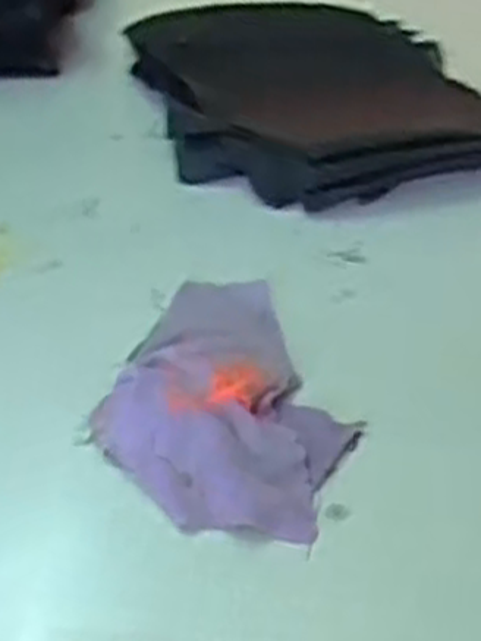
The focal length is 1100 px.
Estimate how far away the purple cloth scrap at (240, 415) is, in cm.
69.0
